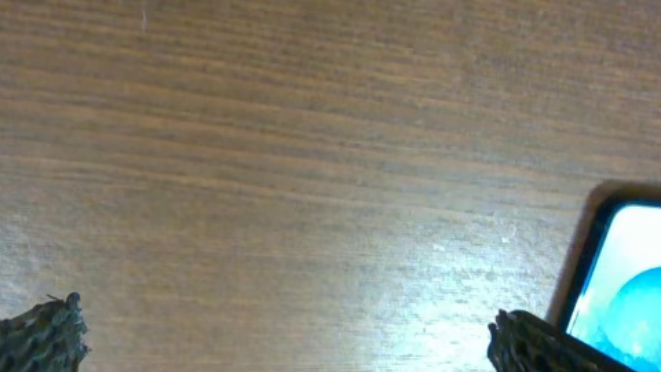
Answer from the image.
(1) Would the point at (x=229, y=197) be farther from the viewpoint than the point at (x=342, y=336)? Yes or no?
Solution: no
(2) Between the point at (x=342, y=336) and the point at (x=625, y=77), how far is it?
Solution: 16.3 centimeters
(3) From the camera, how far is the point at (x=181, y=102)?
Solution: 15.7 centimeters
